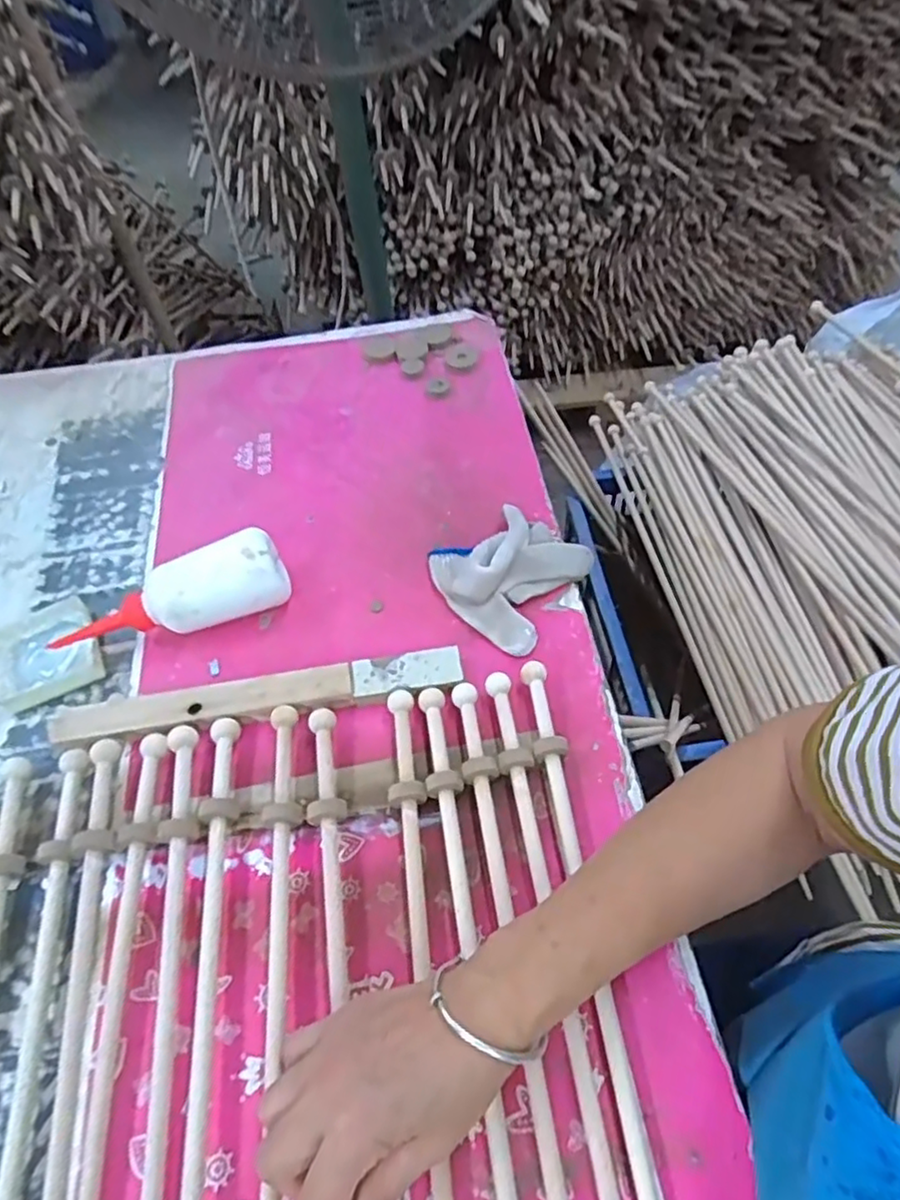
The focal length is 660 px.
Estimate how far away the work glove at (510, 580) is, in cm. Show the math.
Opposite edges: (428, 559), (537, 639)
True span: about 11.1 cm
Span in pixels = sqrt((537 - 428)^2 + (639 - 559)^2) = 135 px
Depth = focal length * true span / span in pixels = 660 * 11.1 / 135 = 54.3 cm
